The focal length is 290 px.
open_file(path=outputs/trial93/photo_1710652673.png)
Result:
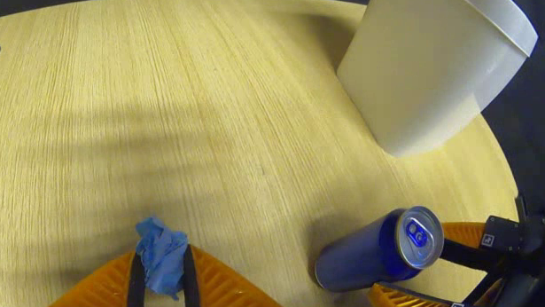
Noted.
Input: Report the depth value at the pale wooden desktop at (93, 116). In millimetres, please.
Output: 251
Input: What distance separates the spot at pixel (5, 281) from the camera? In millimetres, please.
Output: 138
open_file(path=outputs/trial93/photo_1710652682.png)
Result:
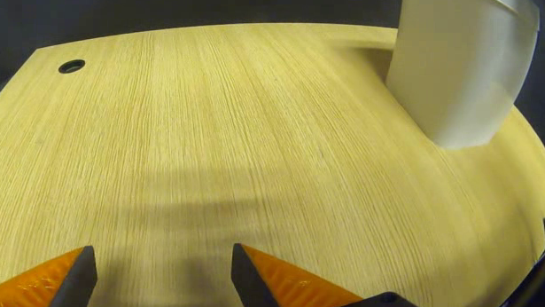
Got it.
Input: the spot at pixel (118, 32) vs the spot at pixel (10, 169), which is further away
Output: spot at pixel (118, 32)
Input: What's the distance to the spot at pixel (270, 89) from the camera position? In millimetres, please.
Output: 383
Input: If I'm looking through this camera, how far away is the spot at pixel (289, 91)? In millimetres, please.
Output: 384
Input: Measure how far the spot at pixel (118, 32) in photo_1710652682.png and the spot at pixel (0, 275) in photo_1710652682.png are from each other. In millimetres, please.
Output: 544
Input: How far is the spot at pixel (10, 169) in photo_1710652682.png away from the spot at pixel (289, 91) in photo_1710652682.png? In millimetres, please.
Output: 384
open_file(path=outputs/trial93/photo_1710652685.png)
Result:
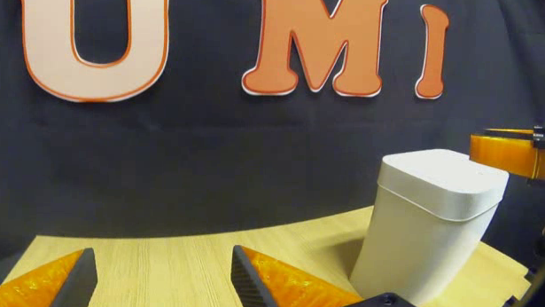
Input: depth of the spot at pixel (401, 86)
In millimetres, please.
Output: 625
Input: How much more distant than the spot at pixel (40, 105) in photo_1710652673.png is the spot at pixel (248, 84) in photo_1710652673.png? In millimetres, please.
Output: 119
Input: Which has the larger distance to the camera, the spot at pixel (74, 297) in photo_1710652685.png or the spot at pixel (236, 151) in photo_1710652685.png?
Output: spot at pixel (236, 151) in photo_1710652685.png
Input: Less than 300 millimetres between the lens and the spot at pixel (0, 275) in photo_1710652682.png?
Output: Yes.
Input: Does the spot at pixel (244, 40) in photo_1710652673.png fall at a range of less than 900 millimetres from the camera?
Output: Yes.
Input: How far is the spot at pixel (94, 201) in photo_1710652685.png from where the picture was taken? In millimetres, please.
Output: 453
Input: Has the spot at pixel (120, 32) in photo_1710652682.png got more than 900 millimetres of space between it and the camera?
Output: No.
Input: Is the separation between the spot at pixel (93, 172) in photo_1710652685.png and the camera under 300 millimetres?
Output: No.
